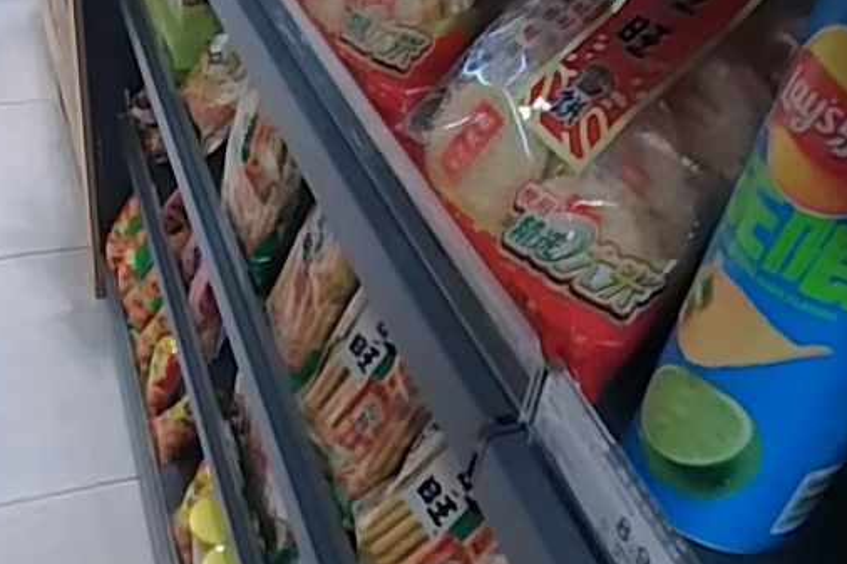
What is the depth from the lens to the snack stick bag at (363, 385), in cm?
66.9
